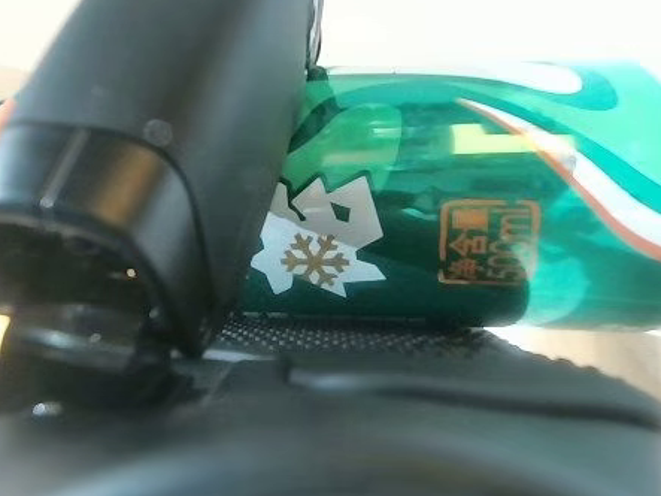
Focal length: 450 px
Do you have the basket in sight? No.
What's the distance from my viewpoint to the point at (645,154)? 8.3 centimetres.
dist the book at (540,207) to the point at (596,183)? I can't see the book here.
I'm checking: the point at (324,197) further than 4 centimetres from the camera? Yes.
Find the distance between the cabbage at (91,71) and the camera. There isn't a cabbage in this view.
